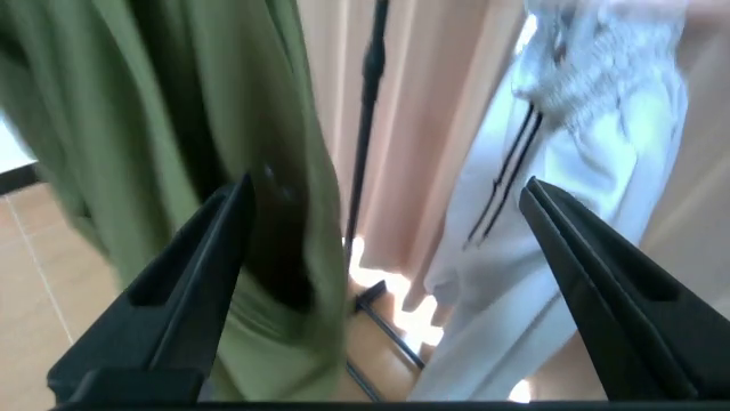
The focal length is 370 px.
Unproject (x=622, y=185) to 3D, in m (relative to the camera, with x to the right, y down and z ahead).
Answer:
(0.153, -0.012, 0.214)

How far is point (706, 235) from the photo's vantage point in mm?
527

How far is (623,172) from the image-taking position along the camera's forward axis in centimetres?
21.4

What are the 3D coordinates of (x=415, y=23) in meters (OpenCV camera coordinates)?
(0.095, -0.317, 0.640)

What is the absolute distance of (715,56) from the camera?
0.421 meters

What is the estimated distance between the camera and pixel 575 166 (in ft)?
0.809

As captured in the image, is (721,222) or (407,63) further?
(407,63)

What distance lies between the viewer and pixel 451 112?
0.776m

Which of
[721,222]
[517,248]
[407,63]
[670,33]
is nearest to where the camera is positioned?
[670,33]

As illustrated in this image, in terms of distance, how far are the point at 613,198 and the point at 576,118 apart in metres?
0.064

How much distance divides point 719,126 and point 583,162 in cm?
37.2

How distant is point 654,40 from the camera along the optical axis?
217 mm

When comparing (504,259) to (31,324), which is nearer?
(504,259)

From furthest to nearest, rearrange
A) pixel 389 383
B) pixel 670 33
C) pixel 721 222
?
1. pixel 389 383
2. pixel 721 222
3. pixel 670 33

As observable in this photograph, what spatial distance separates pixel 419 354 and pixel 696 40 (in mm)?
862

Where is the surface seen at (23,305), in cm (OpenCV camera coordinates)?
(-99.4, 29.4, 107.5)

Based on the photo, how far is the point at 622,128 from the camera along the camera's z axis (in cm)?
22.0

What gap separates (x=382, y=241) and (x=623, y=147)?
87.2 cm

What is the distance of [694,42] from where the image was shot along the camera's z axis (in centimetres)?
42.8

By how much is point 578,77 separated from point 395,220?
767 mm

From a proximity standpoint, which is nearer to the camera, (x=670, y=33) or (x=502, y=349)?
(x=670, y=33)

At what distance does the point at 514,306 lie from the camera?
32.5cm

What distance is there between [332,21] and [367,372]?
0.873 meters
